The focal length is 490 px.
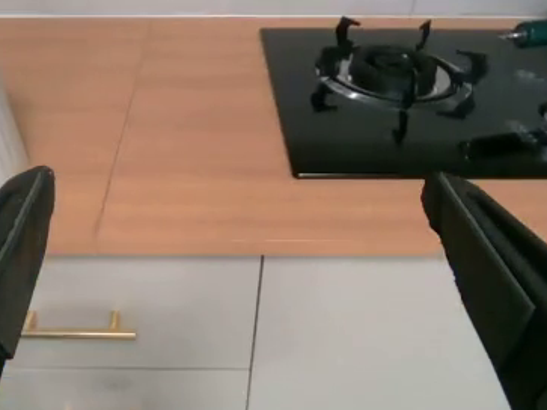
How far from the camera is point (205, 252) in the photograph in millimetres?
441

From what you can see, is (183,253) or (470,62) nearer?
(183,253)

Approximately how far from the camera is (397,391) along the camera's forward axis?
70.3 cm

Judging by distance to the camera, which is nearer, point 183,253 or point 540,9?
point 183,253

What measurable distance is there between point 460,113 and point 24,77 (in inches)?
23.20

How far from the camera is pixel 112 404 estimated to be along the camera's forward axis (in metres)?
0.646

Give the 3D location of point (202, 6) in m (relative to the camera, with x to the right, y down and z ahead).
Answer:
(-0.131, -0.363, 0.884)

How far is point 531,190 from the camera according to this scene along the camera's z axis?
54.7cm

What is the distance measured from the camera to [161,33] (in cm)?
81.3

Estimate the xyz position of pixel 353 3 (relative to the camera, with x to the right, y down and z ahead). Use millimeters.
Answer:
(142, -368, 919)

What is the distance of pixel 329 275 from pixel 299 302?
5.2 cm

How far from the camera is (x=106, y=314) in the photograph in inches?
19.93

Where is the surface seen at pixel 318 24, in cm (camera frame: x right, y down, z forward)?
(7.7, -32.0, 88.6)

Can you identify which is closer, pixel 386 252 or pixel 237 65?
pixel 386 252

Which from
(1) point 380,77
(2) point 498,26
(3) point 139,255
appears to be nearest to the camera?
(3) point 139,255

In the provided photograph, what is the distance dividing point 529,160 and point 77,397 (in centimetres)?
62.4

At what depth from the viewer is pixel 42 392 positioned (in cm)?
61.1

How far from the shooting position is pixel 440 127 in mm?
629

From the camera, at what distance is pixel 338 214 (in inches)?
19.23

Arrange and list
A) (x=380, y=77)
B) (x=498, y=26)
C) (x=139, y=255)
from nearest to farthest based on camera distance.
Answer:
(x=139, y=255) < (x=380, y=77) < (x=498, y=26)

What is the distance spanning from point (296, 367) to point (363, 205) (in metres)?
0.243

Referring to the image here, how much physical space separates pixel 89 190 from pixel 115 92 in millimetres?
214

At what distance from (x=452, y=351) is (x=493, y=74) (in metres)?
0.402
